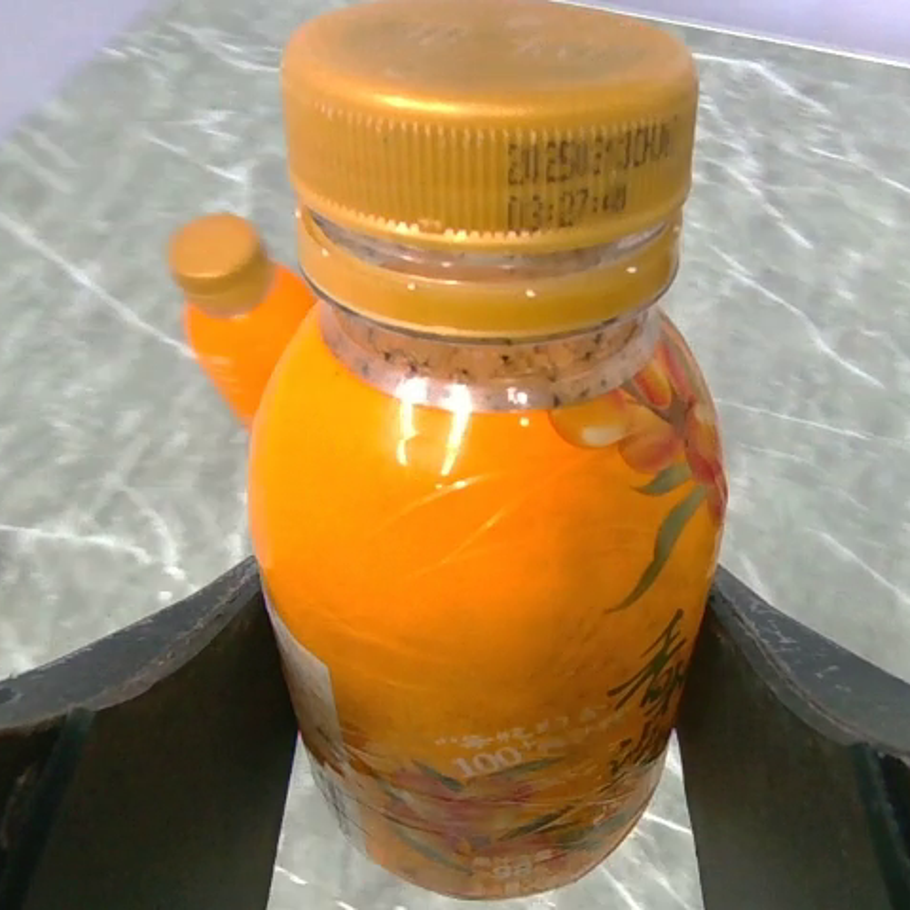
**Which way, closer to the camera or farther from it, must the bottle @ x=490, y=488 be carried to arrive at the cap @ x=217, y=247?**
farther

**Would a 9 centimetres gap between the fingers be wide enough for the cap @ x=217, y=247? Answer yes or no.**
Yes.

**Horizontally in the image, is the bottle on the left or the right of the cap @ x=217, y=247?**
right

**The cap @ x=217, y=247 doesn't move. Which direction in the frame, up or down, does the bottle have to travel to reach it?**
up

